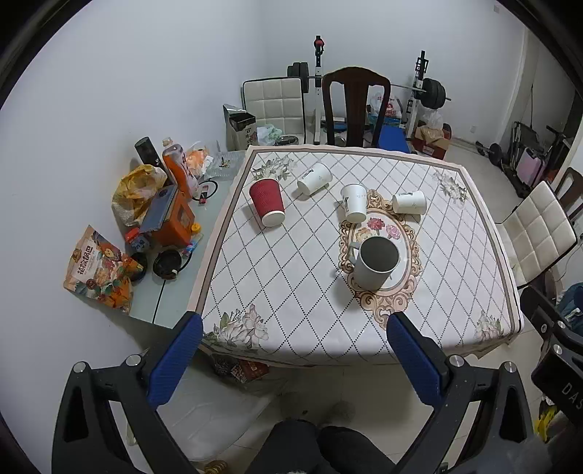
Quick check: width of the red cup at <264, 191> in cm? Approx. 7.3 centimeters.
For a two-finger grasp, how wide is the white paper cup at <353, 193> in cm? Approx. 6.4 centimeters.
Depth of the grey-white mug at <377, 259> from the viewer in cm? Approx. 44.0 centimeters.
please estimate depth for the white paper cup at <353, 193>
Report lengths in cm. Approx. 56.7 centimeters.
